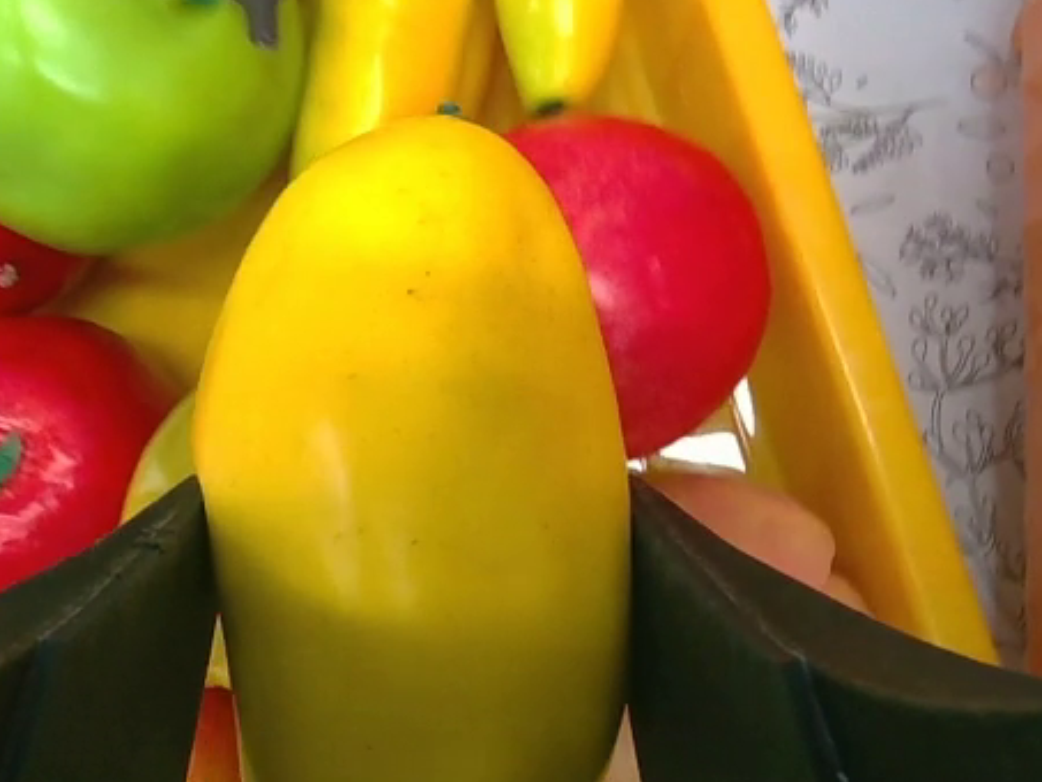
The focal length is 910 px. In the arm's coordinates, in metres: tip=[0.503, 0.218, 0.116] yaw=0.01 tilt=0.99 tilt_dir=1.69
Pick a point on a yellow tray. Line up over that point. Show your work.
Yellow tray: at (698, 67)
Going straight down, the gripper lands at: (417, 498)
Gap right in the picture ≈ 0.054 m
Gap up in the picture ≈ 0.094 m
Picture right, in the arm's axes = (cos(yaw), sin(yaw)) = (cos(0.01), sin(0.01)) = (1.000, 0.010)
Picture up, in the arm's axes = (-sin(yaw), cos(yaw)) = (-0.010, 1.000)
Move = gap right · picture right + gap up · picture up = 0.054 · (1.000, 0.010) + 0.094 · (-0.010, 1.000) = (0.053, 0.095) m
New position = tip + move = (0.503, 0.218) + (0.053, 0.095) = (0.556, 0.313) m
Distance to move = √(0.053² + 0.095²) = 0.109 m
Lined up to begin with (within 0.02 m)? 0.109 ≥ 0.02, so no
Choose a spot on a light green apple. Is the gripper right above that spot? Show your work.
Light green apple: at (86, 86)
Going straight down, the gripper lands at: (417, 498)
Gap right in the picture ≈ -0.056 m
Gap up in the picture ≈ 0.071 m
Picture right, in the arm's axes = (cos(yaw), sin(yaw)) = (cos(0.01), sin(0.01)) = (1.000, 0.010)
Picture up, in the arm's axes = (-sin(yaw), cos(yaw)) = (-0.010, 1.000)
Move = gap right · picture right + gap up · picture up = -0.056 · (1.000, 0.010) + 0.071 · (-0.010, 1.000) = (-0.057, 0.070) m
New position = tip + move = (0.503, 0.218) + (-0.057, 0.070) = (0.446, 0.288) m
Distance to move = √((-0.057)² + 0.070²) = 0.090 m
Lined up (within 0.02 m)? 0.090 ≥ 0.02, so no
